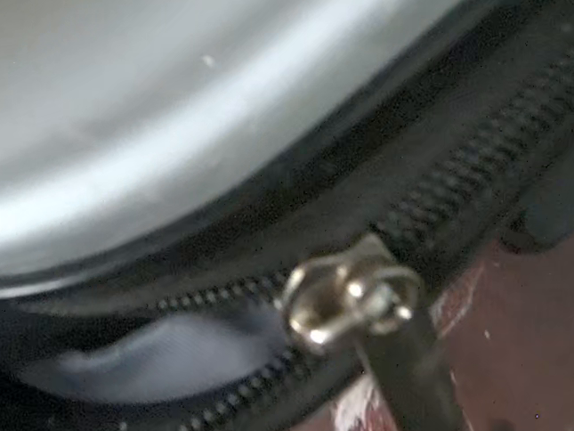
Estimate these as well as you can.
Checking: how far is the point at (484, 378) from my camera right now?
About 7.6 inches
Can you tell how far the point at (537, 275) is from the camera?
About 7.7 inches
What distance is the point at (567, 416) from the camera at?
About 7.4 inches
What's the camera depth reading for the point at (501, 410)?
About 7.5 inches
